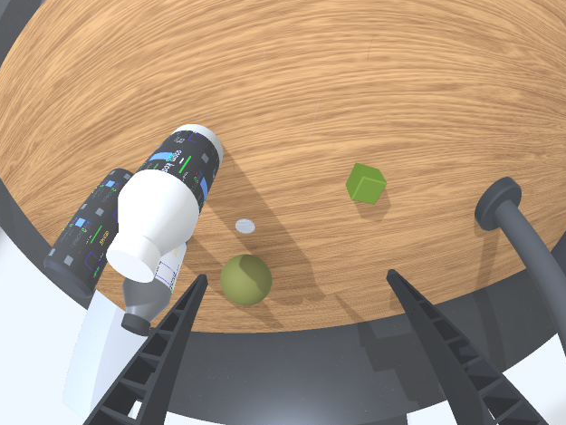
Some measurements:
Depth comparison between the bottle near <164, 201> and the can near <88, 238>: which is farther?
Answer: The farther one is the can.
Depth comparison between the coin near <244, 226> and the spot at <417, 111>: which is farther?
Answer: The farther one is the coin near <244, 226>.
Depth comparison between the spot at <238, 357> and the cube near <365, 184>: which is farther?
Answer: The farther one is the spot at <238, 357>.
